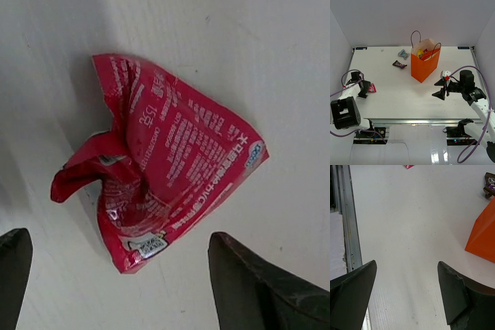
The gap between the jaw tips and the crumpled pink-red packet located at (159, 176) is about 1 inch.
